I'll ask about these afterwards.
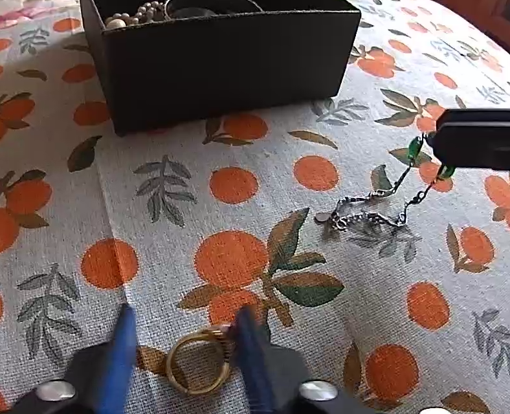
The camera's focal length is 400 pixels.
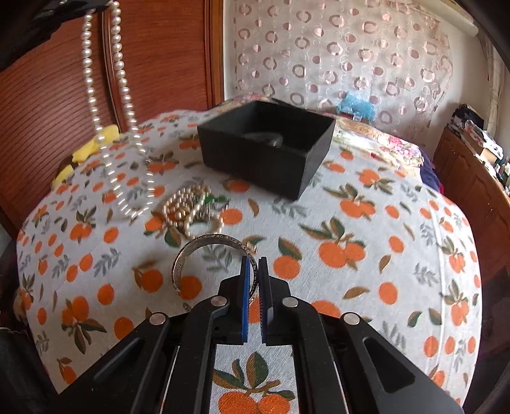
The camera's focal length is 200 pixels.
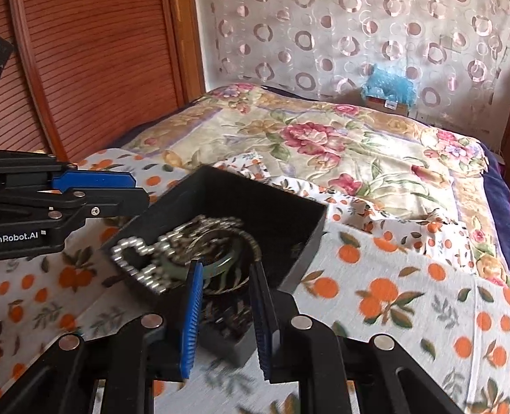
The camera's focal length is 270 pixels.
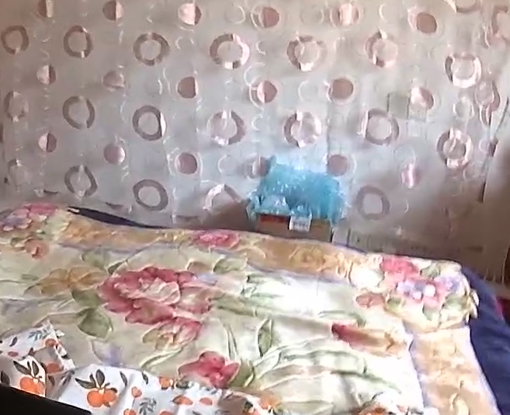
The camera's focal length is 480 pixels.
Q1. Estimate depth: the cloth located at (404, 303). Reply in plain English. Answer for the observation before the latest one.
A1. The photo places the cloth located at (404, 303) at a depth of 19.6 cm.

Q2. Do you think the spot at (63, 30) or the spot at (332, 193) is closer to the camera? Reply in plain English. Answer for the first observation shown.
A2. The spot at (63, 30) and the spot at (332, 193) differ in depth, and the closer of them is the spot at (332, 193).

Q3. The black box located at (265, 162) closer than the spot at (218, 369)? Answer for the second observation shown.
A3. nope

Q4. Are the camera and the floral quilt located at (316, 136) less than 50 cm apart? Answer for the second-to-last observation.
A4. nope

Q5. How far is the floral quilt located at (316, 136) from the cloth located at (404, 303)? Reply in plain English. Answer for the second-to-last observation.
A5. The straight-line distance between the floral quilt located at (316, 136) and the cloth located at (404, 303) is 90.4 cm.

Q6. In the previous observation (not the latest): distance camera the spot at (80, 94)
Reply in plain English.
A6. The estimated depth of the spot at (80, 94) from the camera is 76.9 cm.

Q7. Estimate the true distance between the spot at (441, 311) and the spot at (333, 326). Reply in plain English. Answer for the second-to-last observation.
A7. The straight-line distance between the spot at (441, 311) and the spot at (333, 326) is 10.4 cm.

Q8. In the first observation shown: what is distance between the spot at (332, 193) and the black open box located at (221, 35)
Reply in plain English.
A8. The estimated distance from the black open box located at (221, 35) to the spot at (332, 193) is 8.5 cm.

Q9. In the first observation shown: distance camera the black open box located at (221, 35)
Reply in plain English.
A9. From where the picture was taken, the black open box located at (221, 35) is about 16.0 cm away.

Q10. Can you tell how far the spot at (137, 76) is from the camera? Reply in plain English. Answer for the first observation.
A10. In camera coordinates, the spot at (137, 76) has a depth of 15.7 cm.

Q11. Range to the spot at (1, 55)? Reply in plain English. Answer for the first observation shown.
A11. The spot at (1, 55) lies at roughly 21.7 cm from the camera.

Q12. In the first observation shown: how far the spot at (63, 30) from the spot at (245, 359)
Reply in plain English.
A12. The actual distance between the spot at (63, 30) and the spot at (245, 359) is close to 25.7 cm.

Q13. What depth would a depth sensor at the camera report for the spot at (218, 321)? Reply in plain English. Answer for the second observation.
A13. The estimated depth of the spot at (218, 321) from the camera is 7.3 cm.

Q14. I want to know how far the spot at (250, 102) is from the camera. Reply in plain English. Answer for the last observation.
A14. Judging by eye, the spot at (250, 102) is 196.6 cm from the camera.

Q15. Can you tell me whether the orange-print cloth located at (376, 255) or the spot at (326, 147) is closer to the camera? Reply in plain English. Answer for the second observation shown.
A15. Of the orange-print cloth located at (376, 255) and the spot at (326, 147), nearest the camera position is the orange-print cloth located at (376, 255).

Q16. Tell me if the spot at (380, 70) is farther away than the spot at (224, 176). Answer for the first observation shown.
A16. yep

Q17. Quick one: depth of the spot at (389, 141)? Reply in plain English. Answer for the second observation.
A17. The camera sees the spot at (389, 141) at a depth of 98.9 cm.

